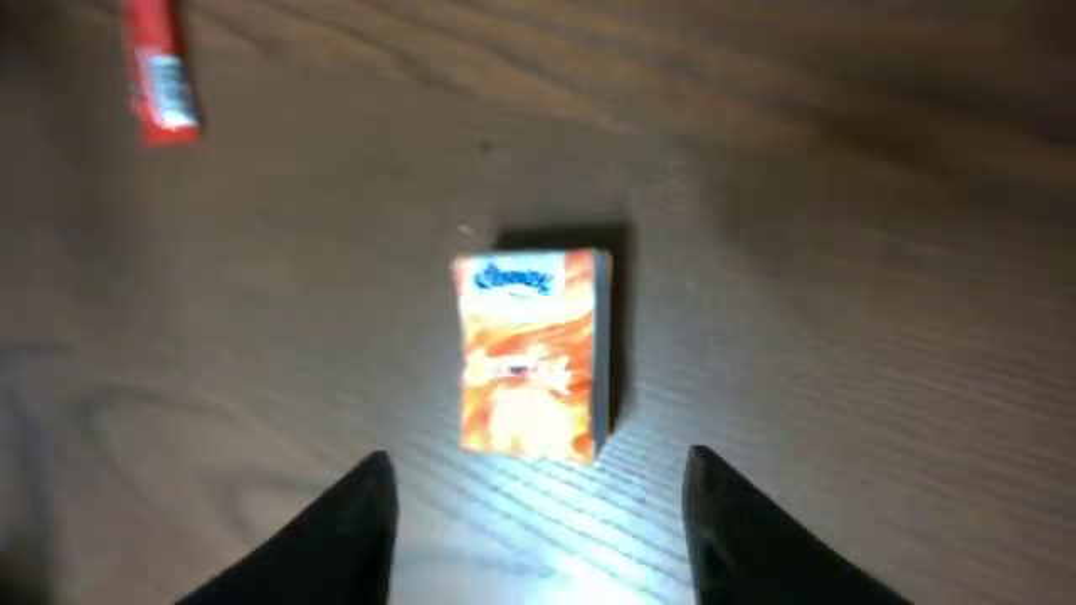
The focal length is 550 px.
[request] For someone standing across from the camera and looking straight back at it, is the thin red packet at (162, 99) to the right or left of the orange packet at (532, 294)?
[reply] right
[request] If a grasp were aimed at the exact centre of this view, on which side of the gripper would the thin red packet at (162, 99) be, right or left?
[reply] left
